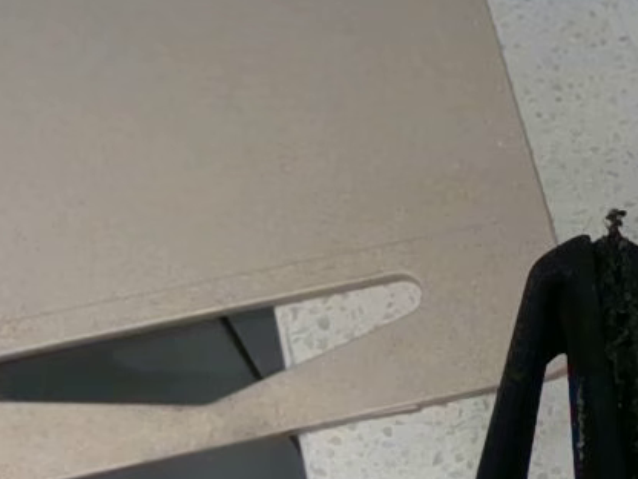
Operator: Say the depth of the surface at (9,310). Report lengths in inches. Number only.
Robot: 13.8
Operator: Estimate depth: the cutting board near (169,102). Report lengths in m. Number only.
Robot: 0.386
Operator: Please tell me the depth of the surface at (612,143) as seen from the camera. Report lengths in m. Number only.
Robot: 0.342
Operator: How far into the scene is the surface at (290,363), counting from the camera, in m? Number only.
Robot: 0.325
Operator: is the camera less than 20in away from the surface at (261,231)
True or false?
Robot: True.
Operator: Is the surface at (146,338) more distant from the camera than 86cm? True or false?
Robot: False.
